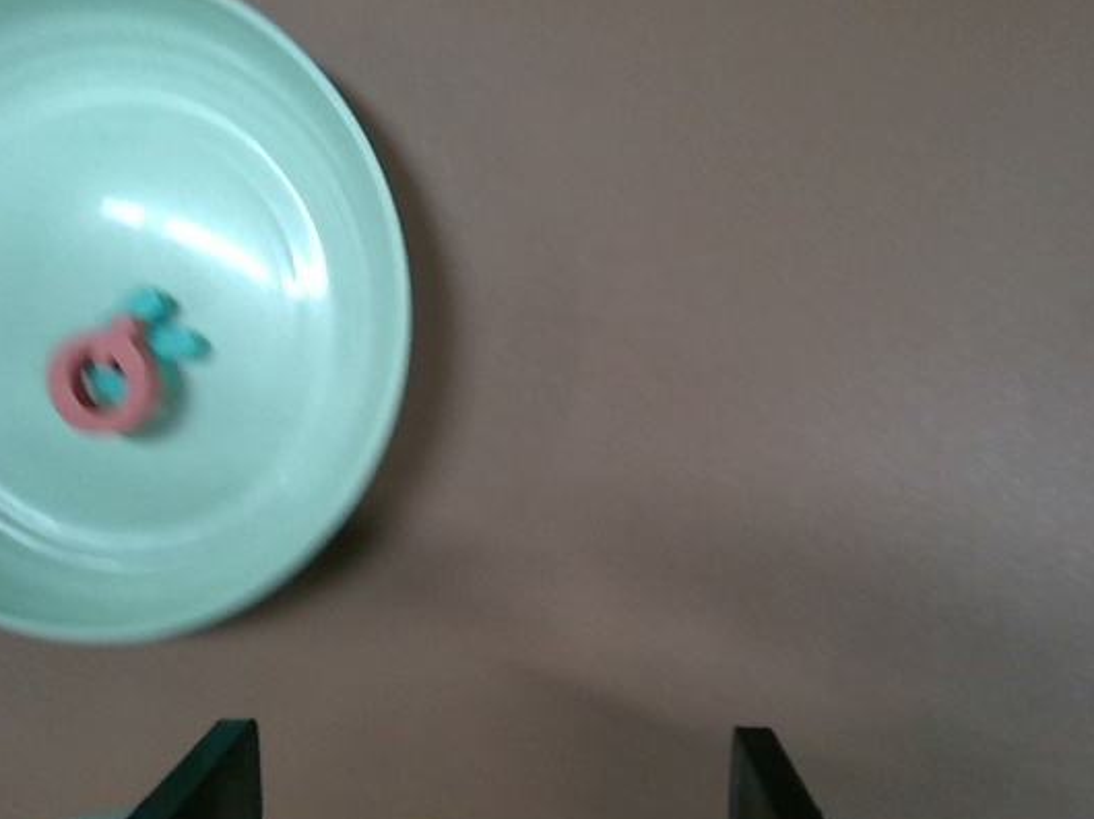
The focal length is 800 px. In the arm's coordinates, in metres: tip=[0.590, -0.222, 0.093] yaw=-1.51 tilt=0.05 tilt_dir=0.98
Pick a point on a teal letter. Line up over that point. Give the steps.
Teal letter: at (166, 329)
Where the gripper would land: (528, 634)
Offset right in the image: about -0.111 m
Offset up in the image: about 0.102 m
Image right, in the arm's axes = (cos(yaw), sin(yaw)) = (cos(-1.51), sin(-1.51)) = (0.061, -0.998)
Image up, in the arm's axes = (-sin(yaw), cos(yaw)) = (0.998, 0.061)
Move = offset right * image right + offset up * image up = -0.111 * (0.061, -0.998) + 0.102 * (0.998, 0.061) = (0.095, 0.117) m
New position = tip + move = (0.590, -0.222) + (0.095, 0.117) = (0.685, -0.105) m
Length of the move = sqrt(0.095^2 + 0.117^2) = 0.151 m
Lined up already (within 0.02 m)? 0.151 >= 0.02, so no
